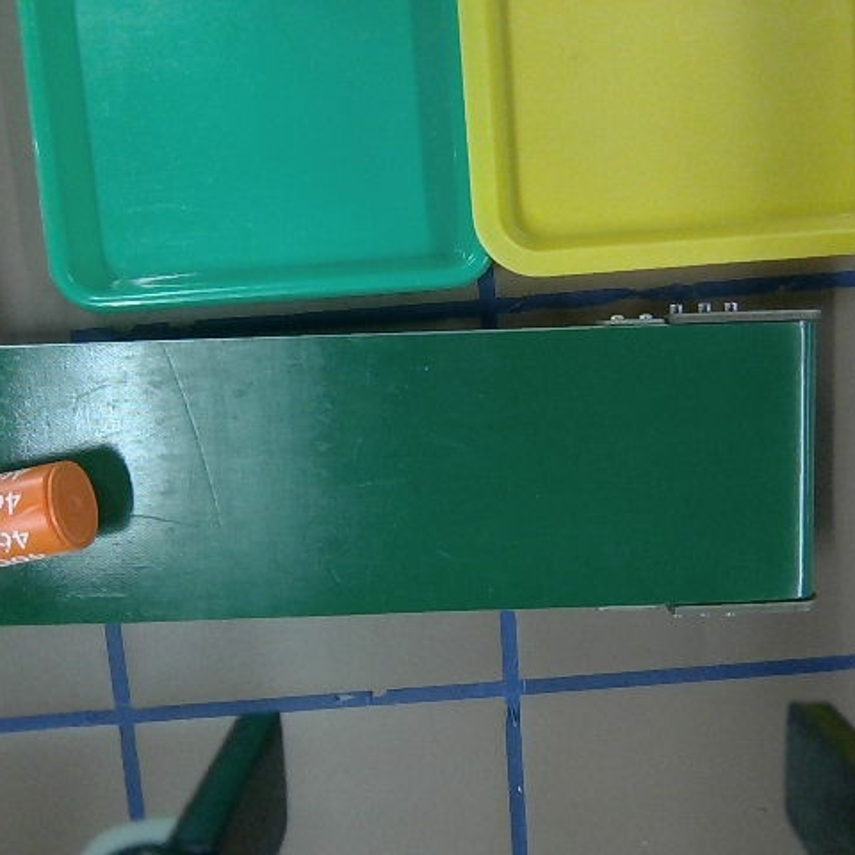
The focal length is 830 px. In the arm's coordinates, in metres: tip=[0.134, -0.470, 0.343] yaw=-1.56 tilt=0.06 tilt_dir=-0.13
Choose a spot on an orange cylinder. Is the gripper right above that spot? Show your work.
Orange cylinder: pixel (27, 515)
Spot straight below the gripper: (489, 507)
Gap right in the image ≈ -0.228 m
Gap up in the image ≈ 0.005 m
Image right, in the arm's axes = (cos(yaw), sin(yaw)) = (cos(-1.56), sin(-1.56)) = (0.011, -1.000)
Image up, in the arm's axes = (-sin(yaw), cos(yaw)) = (1.000, 0.011)
Move = gap right * image right + gap up * image up = -0.228 * (0.011, -1.000) + 0.005 * (1.000, 0.011) = (0.002, 0.228) m
Target = tip + move = (0.134, -0.470) + (0.002, 0.228) = (0.136, -0.242) m
Length of the move = sqrt(0.002^2 + 0.228^2) = 0.228 m
Lined up (within 0.02 m)? 0.228 >= 0.02, so no
